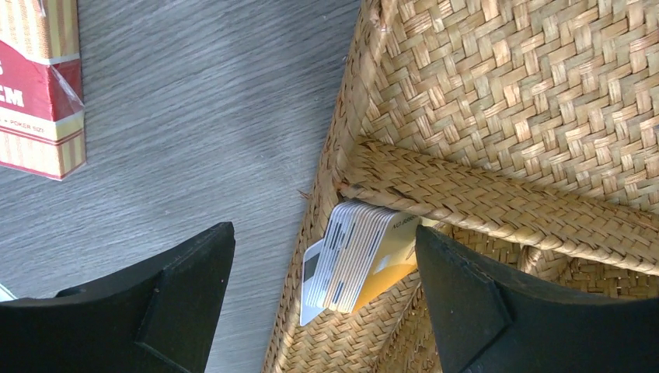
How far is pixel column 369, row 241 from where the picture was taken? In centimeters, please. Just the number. 12.7
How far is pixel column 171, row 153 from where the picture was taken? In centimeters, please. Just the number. 17.9
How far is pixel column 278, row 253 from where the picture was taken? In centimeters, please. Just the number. 21.3
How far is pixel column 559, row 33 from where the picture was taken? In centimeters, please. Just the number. 14.6
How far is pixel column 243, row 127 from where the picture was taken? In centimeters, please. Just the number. 17.1
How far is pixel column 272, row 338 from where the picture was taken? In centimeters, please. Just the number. 24.0
